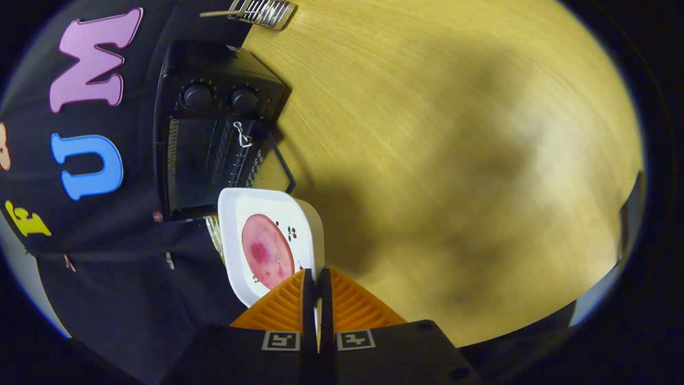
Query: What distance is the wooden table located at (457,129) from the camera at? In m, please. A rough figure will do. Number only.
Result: 0.16
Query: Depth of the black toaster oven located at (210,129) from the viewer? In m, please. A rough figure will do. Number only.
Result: 0.27
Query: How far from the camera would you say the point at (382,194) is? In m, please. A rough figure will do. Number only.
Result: 0.23
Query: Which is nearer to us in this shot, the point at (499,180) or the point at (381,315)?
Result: point at (381,315)
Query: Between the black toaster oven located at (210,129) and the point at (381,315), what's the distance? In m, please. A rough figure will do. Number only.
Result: 0.33
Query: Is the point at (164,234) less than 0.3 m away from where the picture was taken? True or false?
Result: false
